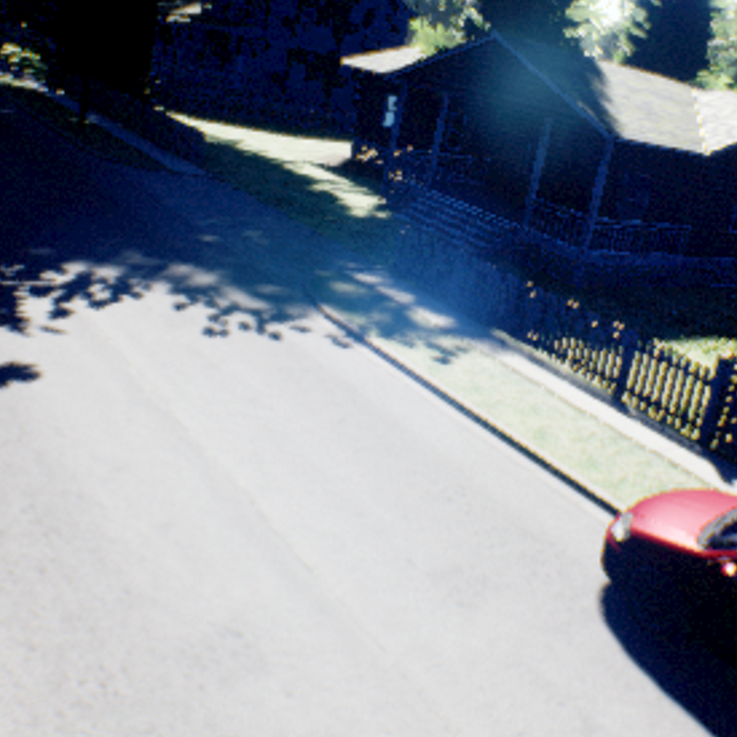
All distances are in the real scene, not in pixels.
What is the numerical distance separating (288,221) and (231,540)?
16280 mm

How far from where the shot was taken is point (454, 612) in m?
9.19

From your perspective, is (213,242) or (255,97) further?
(255,97)

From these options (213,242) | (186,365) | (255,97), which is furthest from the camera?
(255,97)

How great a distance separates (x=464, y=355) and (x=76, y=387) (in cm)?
688

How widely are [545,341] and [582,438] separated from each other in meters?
4.04

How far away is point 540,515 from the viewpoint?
11.3m

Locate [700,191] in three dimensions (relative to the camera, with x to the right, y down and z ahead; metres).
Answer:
(10.58, -5.59, 25.62)

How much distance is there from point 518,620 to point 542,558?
1295 millimetres

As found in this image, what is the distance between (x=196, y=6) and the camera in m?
63.0

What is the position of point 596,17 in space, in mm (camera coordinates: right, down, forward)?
(10513, -16206, 36396)

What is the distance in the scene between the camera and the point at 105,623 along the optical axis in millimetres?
8332

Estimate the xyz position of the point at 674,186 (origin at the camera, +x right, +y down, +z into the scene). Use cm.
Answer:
(1000, -593, 2642)

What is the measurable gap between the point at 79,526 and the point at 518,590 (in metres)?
4.54

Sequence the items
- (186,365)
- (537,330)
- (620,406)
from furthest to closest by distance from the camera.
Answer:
(537,330)
(620,406)
(186,365)

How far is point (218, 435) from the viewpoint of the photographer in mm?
11870

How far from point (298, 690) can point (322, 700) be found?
22 centimetres

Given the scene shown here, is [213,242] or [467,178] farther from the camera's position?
[467,178]

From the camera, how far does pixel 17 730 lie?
23.6 feet

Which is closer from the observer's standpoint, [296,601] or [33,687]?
[33,687]

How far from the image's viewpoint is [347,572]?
954cm

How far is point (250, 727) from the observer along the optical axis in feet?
24.6

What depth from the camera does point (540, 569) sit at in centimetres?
1017
